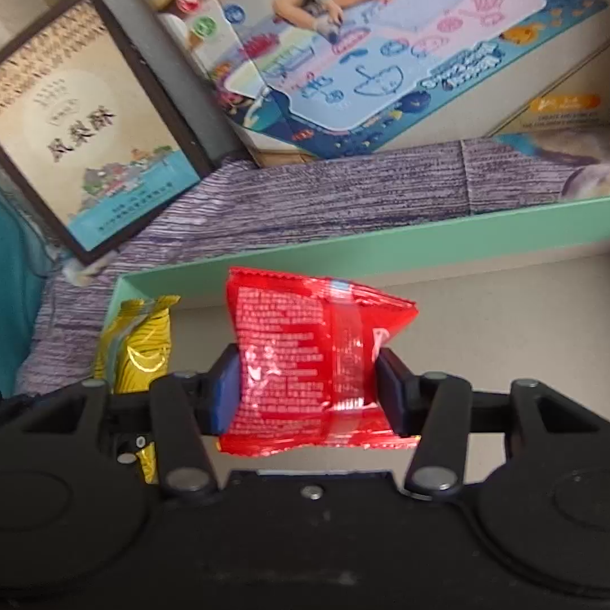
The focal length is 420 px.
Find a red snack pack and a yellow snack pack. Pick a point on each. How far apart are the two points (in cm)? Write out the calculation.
Red snack pack: pixel (310, 337), depth ≈ 13.5 cm
Yellow snack pack: pixel (135, 345), depth ≈ 19.7 cm
Difference across the image ≈ 9.1 cm
Depth difference = 19.7 − 13.5 = 6.2 cm
Total distance = √(difference across the image² + depth difference²) = √(9.1² + 6.2²) = 11.0 cm
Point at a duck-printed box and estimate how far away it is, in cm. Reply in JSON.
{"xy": [348, 18], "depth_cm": 23.6}
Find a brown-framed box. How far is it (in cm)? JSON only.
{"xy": [69, 108], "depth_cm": 30.4}
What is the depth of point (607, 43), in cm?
20.6
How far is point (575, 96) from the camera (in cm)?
25.1
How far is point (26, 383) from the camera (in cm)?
31.7
